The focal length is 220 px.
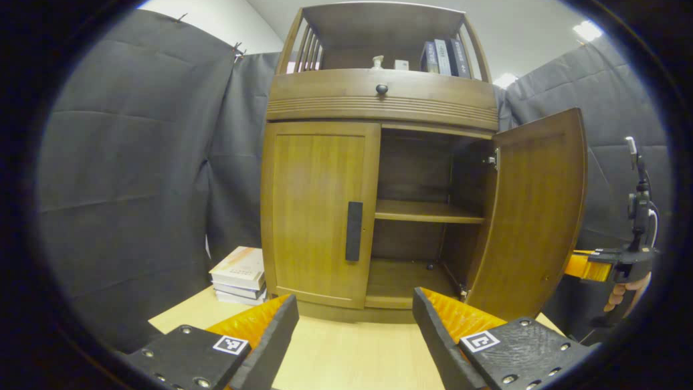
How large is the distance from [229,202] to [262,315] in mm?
1076

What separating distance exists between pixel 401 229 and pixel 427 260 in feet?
0.67

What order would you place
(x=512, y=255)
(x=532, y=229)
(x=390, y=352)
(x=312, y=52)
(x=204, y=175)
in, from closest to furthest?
(x=532, y=229) → (x=512, y=255) → (x=390, y=352) → (x=312, y=52) → (x=204, y=175)

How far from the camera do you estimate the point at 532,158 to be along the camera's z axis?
10.51 inches

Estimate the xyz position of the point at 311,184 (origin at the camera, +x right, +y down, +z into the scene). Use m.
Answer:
(-0.083, -0.027, 0.499)

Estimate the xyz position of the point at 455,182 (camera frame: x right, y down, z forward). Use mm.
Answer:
(400, -49, 709)

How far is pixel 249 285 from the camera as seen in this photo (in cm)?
56.7

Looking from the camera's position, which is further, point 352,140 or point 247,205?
point 247,205

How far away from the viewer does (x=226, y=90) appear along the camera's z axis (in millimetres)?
1006

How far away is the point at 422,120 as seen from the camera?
0.43 meters

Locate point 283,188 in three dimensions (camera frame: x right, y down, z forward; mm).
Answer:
(-156, -16, 510)

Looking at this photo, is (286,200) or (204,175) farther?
(204,175)

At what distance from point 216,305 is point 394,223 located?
0.76 m

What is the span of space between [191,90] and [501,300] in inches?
60.07

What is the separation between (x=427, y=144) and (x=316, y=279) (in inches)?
26.46

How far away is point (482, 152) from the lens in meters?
0.47

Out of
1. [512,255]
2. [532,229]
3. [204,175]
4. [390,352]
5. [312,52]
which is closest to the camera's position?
[532,229]

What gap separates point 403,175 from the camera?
80.1 cm

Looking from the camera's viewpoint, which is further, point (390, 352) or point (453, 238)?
point (453, 238)

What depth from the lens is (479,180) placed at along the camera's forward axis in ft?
1.65

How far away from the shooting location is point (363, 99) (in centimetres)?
45.3

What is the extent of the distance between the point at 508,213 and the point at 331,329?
593 mm

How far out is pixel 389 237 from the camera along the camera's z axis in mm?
839
